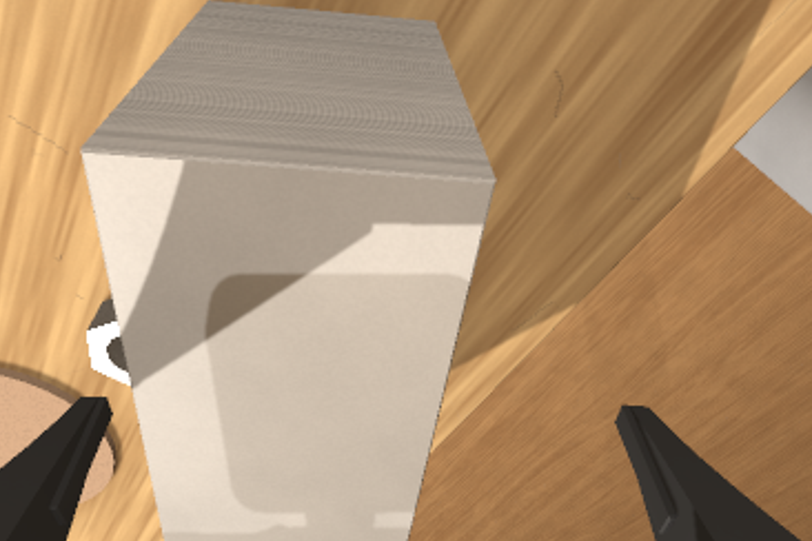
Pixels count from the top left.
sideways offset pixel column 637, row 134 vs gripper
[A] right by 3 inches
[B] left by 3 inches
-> A
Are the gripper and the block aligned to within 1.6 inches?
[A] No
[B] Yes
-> B
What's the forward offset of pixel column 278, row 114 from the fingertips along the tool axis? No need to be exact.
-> 1 inch.
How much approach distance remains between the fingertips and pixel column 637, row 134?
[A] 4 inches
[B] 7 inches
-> A
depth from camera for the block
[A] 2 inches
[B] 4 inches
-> B
